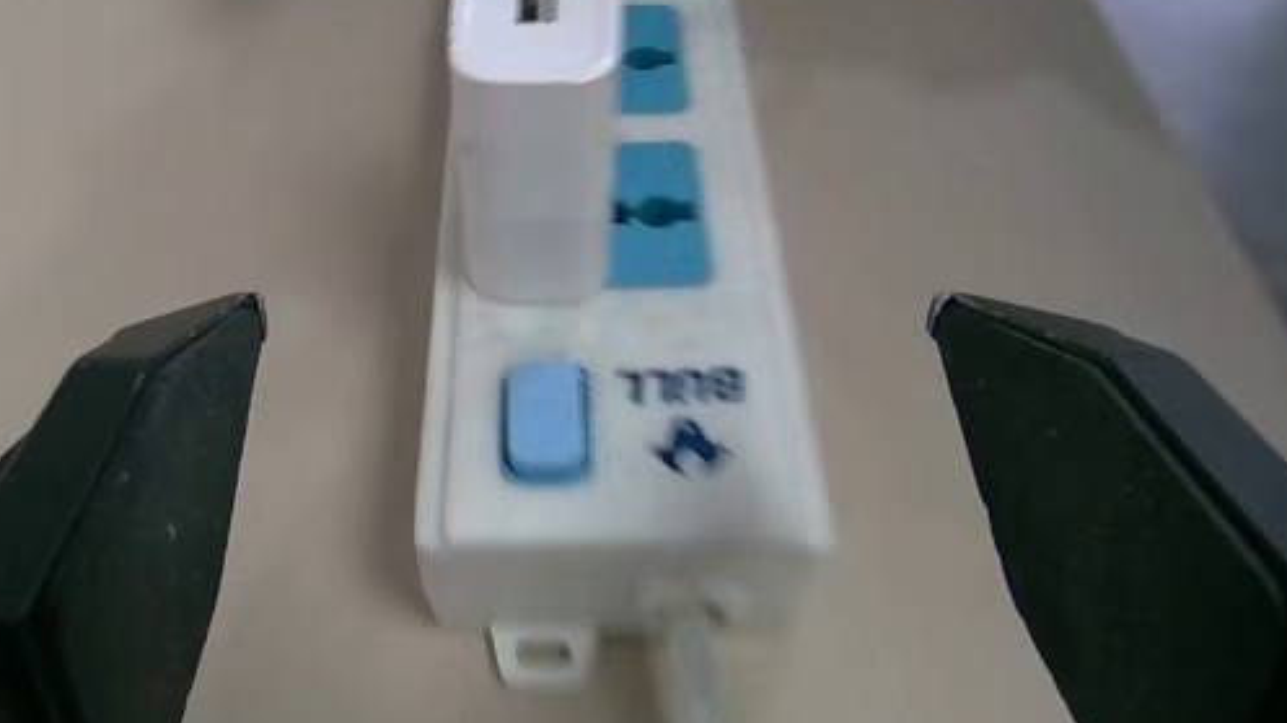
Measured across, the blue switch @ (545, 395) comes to 1.2 cm.
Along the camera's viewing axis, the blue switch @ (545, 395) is 14.9 cm out.
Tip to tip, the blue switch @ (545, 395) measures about 1.8 cm.
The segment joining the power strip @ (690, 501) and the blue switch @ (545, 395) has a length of 2.5 cm.
